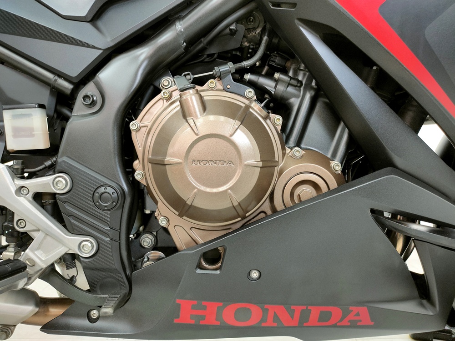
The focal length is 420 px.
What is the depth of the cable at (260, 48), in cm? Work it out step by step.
Endpoints: (270, 27), (235, 70)
True size ≈ 7.8 cm
Size in pixels = √((270 − 235)² + (70 − 27)²) = 55 px
Depth = focal length × true size ÷ size in pixels = 420 × 7.8 ÷ 55 = 59.6 cm
